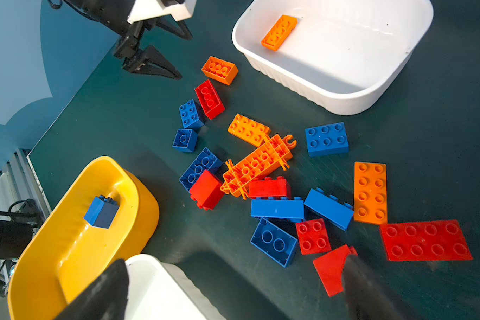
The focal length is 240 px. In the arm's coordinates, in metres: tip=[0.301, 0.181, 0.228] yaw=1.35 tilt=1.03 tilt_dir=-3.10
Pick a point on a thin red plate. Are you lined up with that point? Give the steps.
Thin red plate: pixel (424, 240)
Spot straight below the gripper: (302, 271)
Error right in the picture ≈ 0.119 m
Error up in the picture ≈ 0.023 m
Picture right, in the arm's axes = (cos(yaw), sin(yaw)) = (cos(1.35), sin(1.35)) = (0.219, 0.976)
Picture up, in the arm's axes = (-sin(yaw), cos(yaw)) = (-0.976, 0.219)
Move = error right × picture right + error up × picture up = 0.119 × (0.219, 0.976) + 0.023 × (-0.976, 0.219) = (0.004, 0.121) m
New position = tip + move = (0.301, 0.181) + (0.004, 0.121) = (0.305, 0.302) m
Distance to move = √(0.004² + 0.121²) = 0.121 m
Lined up (within 0.02 m)? 0.121 ≥ 0.02, so no
